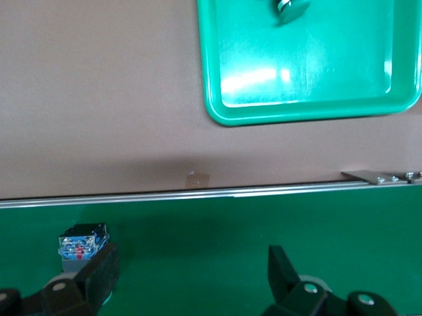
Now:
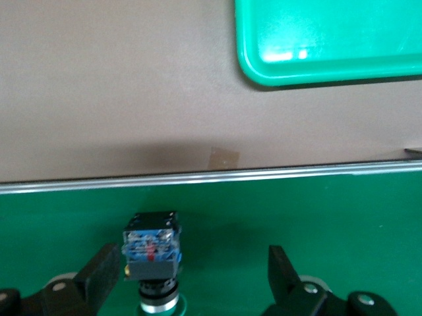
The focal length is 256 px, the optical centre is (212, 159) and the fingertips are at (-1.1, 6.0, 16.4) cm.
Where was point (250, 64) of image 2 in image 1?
[214, 109]
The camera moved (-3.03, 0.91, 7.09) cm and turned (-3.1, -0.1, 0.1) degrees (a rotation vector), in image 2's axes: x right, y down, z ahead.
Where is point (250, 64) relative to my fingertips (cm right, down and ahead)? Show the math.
Match in image 1: (214, 109)
Lens distortion: small
With the camera's turn undone = (214, 109) rotated by (3.1, 0.1, -0.1) degrees = (214, 94)
Shift in x = 214 - 250 = -36 px
Pixels from centre = 214 - 212 = 2 px
Depth = (focal length × move right - pixels from centre × move ahead) / shift = (256 × (-3.03) - 2 × 7.09) / (-36) = (-775.68 - 14.18) / (-36) = -789.86 / (-36) = 21.9 cm
Right of the camera = (x - centre x) × depth / focal length = (250 - 212) × 21.9 / 256 = 3.3 cm
Down from the camera = (y - centre y) × depth / focal length = (64 - 159) × 21.9 / 256 = -8.1 cm
From the fingertips = (right, down, depth) - fingertips = (3.3, -8.1, 21.9) - (-1.1, 6.0, 16.4) = (4.4, -14.1, 5.5) cm
Between the fingers? no
